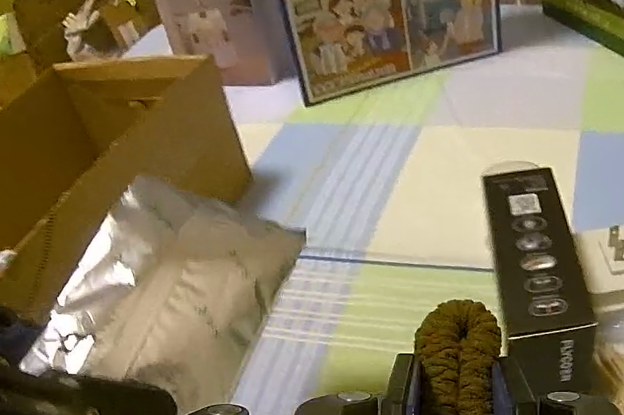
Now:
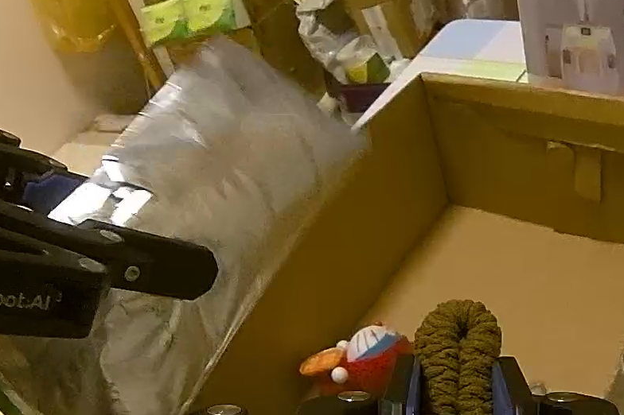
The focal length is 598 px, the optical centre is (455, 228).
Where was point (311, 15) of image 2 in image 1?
[77, 36]
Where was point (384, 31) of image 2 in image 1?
hidden
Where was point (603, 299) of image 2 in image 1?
hidden
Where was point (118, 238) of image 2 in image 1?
moved
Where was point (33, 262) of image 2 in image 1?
on the gripper
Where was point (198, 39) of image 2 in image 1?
out of view
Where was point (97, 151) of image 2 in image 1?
out of view
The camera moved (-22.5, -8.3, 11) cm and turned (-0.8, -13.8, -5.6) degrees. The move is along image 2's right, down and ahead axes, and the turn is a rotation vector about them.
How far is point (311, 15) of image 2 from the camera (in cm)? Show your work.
In image 1: (77, 36)
Lens distortion: too large to triangulate
Depth ≈ 115.0 cm
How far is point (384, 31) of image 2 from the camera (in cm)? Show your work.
In image 1: hidden, so can't triangulate
Depth ≈ 115.9 cm
